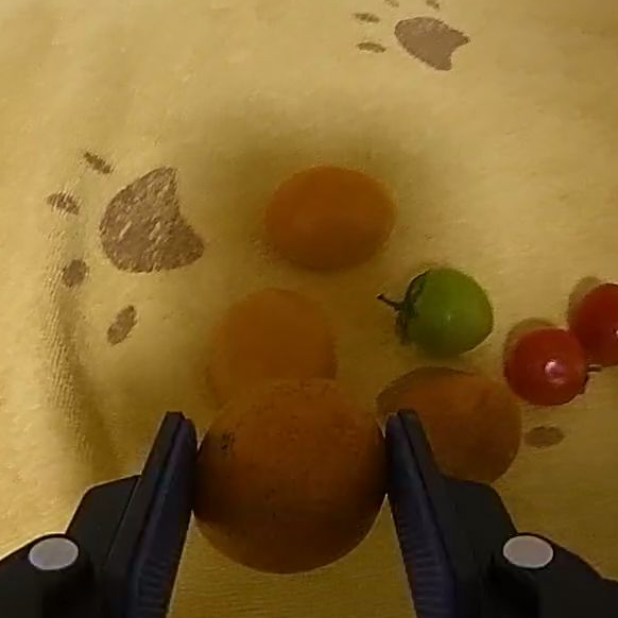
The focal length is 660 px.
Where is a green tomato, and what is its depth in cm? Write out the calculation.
Location: (442, 311)
Endpoints: (399, 334), (484, 292)
Size in the image = sqrt((484 - 399)^2 + (334 - 292)^2) = 95 px
Physical size ≈ 3.1 cm
Depth = focal length * physical size / size in the image = 660 * 3.1 / 95 = 21.5 cm
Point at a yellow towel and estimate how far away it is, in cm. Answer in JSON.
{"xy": [577, 81], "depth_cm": 30.5}
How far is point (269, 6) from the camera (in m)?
0.31
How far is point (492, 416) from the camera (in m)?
0.17
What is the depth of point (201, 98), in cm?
26.4
